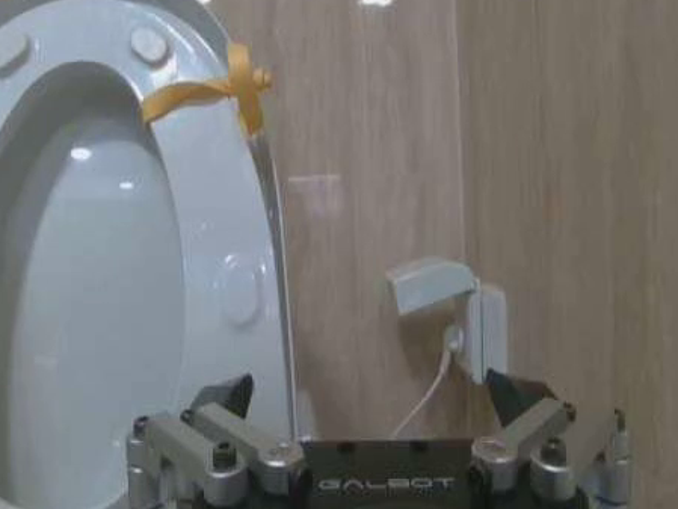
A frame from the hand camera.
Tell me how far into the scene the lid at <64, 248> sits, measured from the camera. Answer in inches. It's 18.8 inches away.
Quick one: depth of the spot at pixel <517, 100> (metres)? The depth is 0.592 metres.
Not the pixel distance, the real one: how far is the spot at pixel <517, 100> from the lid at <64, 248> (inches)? 20.4 inches
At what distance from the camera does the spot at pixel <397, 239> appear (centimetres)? Around 73.5 centimetres.
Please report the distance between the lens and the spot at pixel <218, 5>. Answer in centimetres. I'd say 74.4 centimetres.
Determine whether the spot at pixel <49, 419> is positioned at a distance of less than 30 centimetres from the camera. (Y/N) N.
